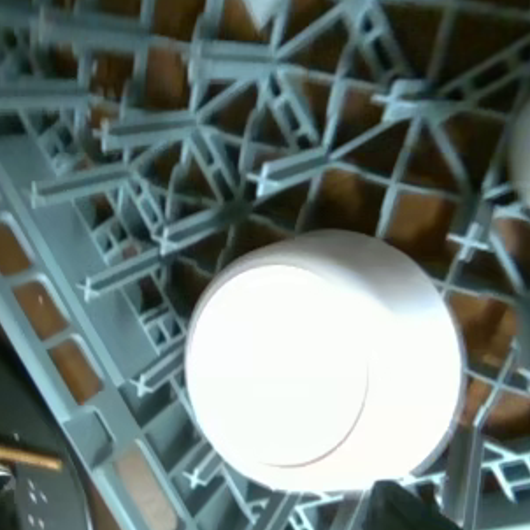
Operator: Would the white bowl at (323,353) make it through a 7.8 centimeters-wide passage? Format: JSON
Robot: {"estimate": false}
Operator: depth of the white bowl at (323,353)
Measure in cm. Roughly is fine. Format: JSON
Robot: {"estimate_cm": 23}
